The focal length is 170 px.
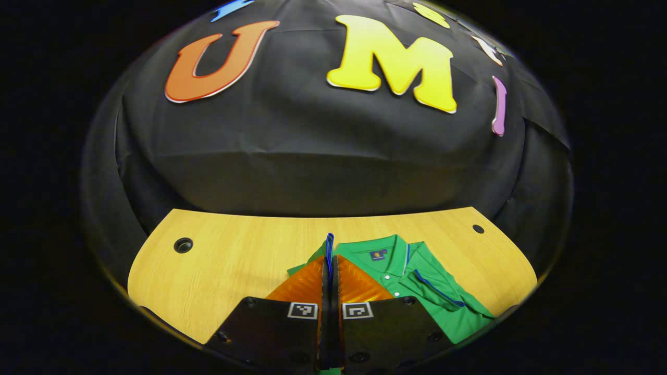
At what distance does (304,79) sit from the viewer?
0.25 m

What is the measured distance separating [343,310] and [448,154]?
462mm

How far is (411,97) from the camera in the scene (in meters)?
0.28

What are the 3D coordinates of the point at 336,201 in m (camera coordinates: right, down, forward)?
(0.009, 0.030, 0.387)

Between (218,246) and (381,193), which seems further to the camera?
(381,193)

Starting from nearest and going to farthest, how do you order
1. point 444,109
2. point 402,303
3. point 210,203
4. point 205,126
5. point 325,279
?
1. point 402,303
2. point 325,279
3. point 205,126
4. point 444,109
5. point 210,203

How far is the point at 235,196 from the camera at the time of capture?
34.5cm

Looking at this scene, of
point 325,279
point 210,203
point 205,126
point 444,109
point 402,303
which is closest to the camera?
point 402,303

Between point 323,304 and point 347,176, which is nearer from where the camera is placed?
point 323,304

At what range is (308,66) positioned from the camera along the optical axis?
237 mm

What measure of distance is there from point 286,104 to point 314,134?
0.09 m

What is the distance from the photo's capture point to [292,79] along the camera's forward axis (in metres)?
0.25

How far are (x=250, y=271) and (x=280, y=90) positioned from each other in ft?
1.24

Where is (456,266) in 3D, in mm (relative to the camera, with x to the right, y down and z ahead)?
(253, 175, 235)

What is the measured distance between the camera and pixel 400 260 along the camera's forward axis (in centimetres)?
27.3

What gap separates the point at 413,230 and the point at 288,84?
1.503ft

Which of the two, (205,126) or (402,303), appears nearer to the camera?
(402,303)

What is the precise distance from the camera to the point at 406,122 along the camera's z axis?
308mm

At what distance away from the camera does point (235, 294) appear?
0.580ft

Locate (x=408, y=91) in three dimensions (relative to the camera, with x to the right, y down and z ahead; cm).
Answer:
(16.5, -24.5, 27.4)

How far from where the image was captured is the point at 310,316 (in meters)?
0.06

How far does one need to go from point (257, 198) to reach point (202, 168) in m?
0.16

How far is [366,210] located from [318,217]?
12.1cm
